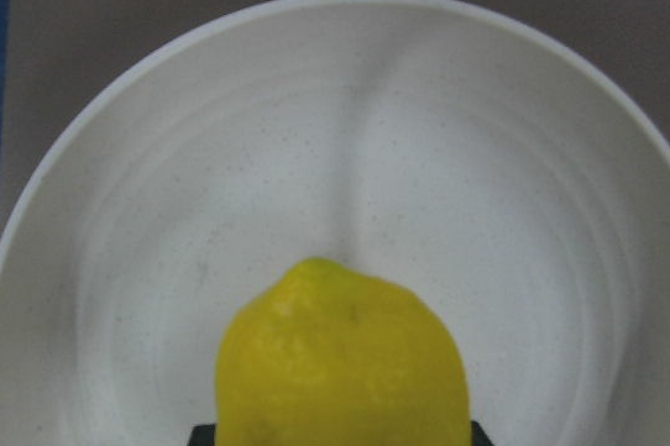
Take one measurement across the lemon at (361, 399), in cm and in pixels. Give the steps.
Real size ≈ 6.1 cm
Edges: (216, 399), (466, 399)
Size in pixels = 466 - 216 = 250 px
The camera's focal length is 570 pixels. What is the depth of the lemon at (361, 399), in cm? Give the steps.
Depth = focal length × real size / size in pixels = 570 × 6.1 / 250 = 13.9 cm
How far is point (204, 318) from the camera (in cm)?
16.9
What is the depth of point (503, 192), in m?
0.165
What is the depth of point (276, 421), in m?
0.127
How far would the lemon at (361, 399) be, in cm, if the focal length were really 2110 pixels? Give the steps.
Depth = focal length × real size / size in pixels = 2110 × 6.1 / 250 = 51.5 cm
